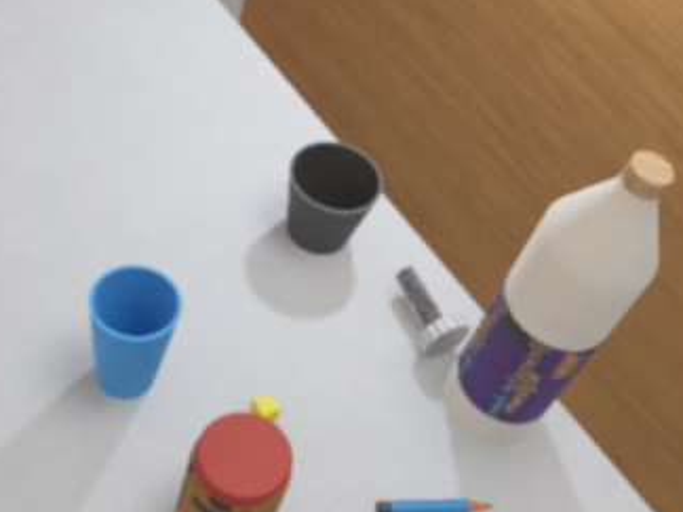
depth check: the cup at pixel [329, 186] beyond the marker at pixel [426, 508]?
Answer: yes
what is the distance from camera to the spot at [365, 199] minus the distance to the bottle at pixel [559, 304]
Give it in mm.
Answer: 227
Between the bottle at pixel [559, 304] and the spot at [218, 428], how far is it? Give it in mm.
Answer: 257
how far past the spot at [218, 428] is the spot at [462, 411], depth-wise
Give it in mm.
Answer: 155
What's the as-the-crow-flies distance from the spot at [270, 468] to the marker at pixel [426, 508]? Give it in mm.
Answer: 170
